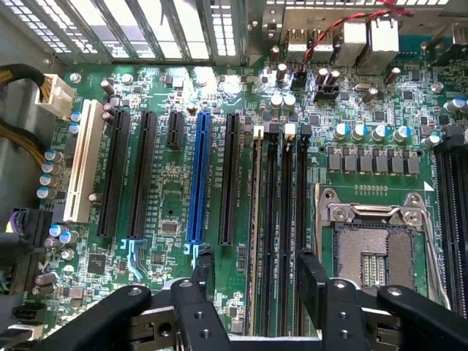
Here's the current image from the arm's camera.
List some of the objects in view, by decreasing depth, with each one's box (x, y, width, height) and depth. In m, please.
white power connector: [35, 74, 40, 47], 0.203 m
green computer motherboard: [28, 37, 439, 299], 0.199 m
white power connector: [8, 323, 36, 18], 0.183 m

